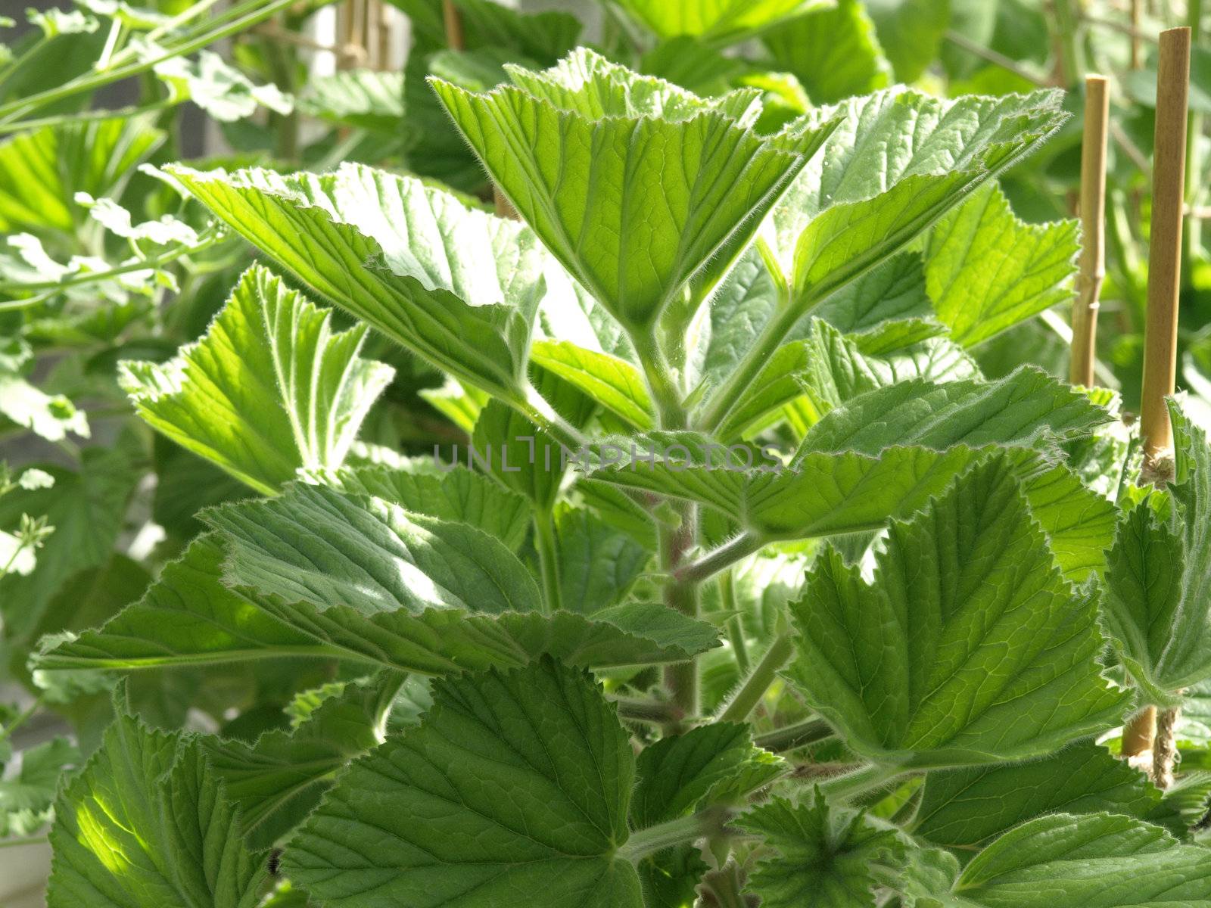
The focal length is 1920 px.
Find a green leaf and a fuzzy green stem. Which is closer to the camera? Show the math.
Green leaf: pixel (356, 635), depth ~ 59.5 cm
Fuzzy green stem: pixel (682, 604), depth ~ 68.3 cm
Depths: 59.5 < 68.3
Closer: green leaf
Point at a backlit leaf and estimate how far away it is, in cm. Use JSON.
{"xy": [956, 639], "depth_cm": 58.0}
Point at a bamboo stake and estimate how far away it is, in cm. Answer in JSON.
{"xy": [1165, 306], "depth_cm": 72.3}
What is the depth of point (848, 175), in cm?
73.6
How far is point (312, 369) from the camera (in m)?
0.789
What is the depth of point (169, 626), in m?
0.662
